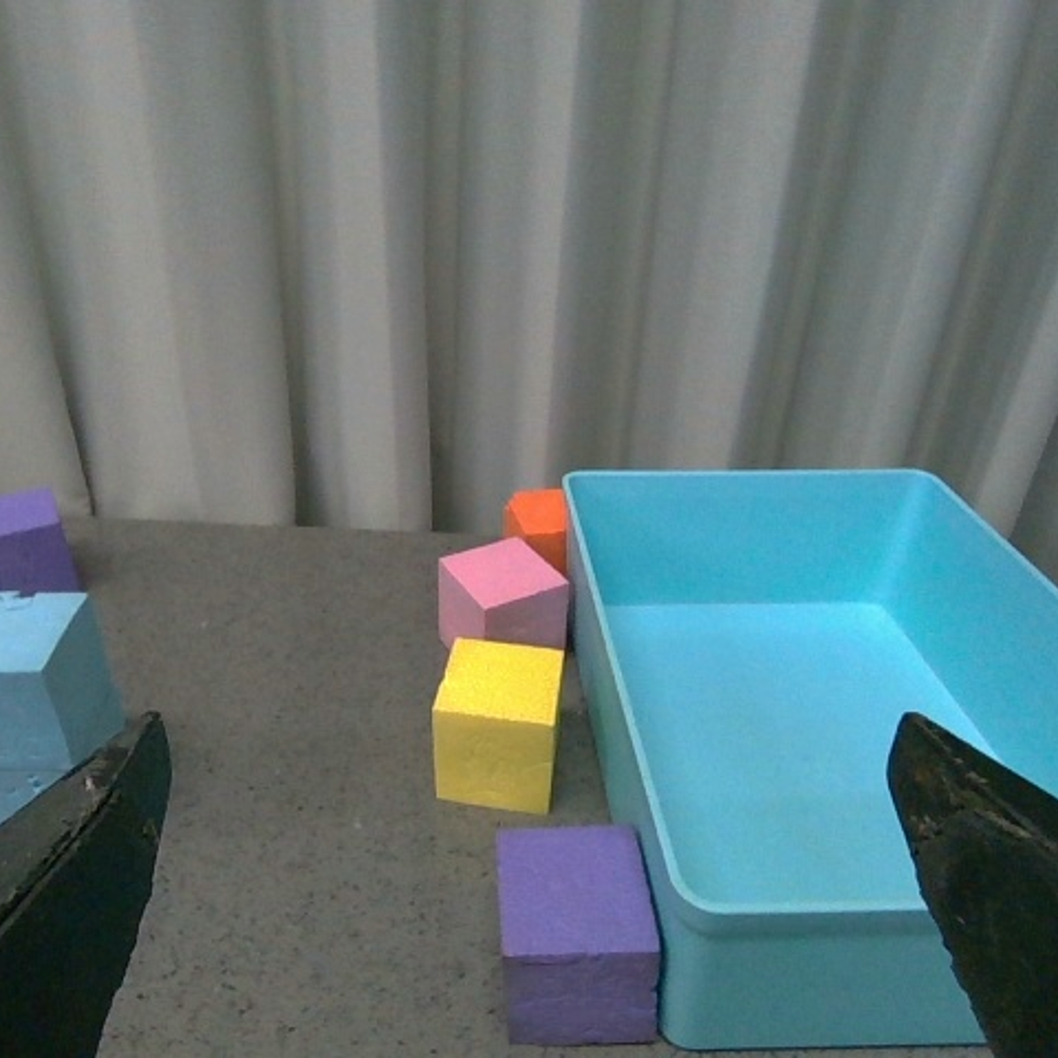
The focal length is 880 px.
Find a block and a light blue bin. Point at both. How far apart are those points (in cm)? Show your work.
Block: at (574, 891), depth ≈ 34.2 cm
Light blue bin: at (770, 611), depth ≈ 60.7 cm
Difference across the image ≈ 19.7 cm
Depth difference = 60.7 - 34.2 = 26.5 cm
Distance = √(difference across the image² + depth difference²) = √(19.7² + 26.5²) = 33.0 cm
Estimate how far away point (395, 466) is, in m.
0.68
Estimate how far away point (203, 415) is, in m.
0.66
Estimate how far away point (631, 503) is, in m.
0.58
